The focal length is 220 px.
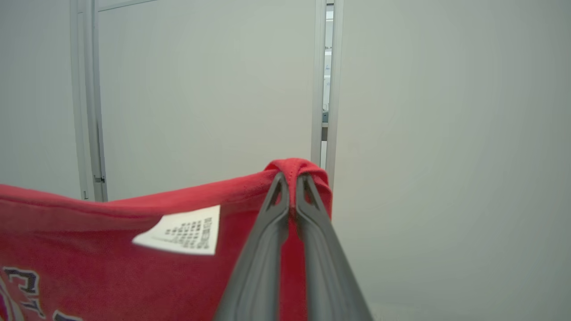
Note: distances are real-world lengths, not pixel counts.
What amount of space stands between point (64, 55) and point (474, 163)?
1.442 metres

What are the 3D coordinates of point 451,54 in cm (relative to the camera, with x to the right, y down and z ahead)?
(50.7, -32.8, 65.5)

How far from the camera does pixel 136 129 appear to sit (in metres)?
0.959

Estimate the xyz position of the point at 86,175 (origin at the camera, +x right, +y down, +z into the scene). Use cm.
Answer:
(-87.4, 6.5, 93.7)

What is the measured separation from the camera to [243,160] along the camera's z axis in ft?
2.823

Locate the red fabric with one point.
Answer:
[133,249]

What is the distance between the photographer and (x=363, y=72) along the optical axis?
0.723 m

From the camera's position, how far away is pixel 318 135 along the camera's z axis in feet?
2.579

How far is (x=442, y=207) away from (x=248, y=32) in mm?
907

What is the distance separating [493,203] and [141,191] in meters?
1.338

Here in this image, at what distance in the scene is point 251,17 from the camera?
2.613 ft

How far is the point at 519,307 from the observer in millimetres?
672

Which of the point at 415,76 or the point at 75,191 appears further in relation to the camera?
the point at 75,191

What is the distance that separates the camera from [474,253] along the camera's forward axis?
69.2cm

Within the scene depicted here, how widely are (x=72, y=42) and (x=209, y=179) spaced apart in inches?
30.00

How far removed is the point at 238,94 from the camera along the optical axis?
0.838 metres

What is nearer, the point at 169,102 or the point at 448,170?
the point at 448,170

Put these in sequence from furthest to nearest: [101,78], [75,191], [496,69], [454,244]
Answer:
[101,78] → [75,191] → [454,244] → [496,69]
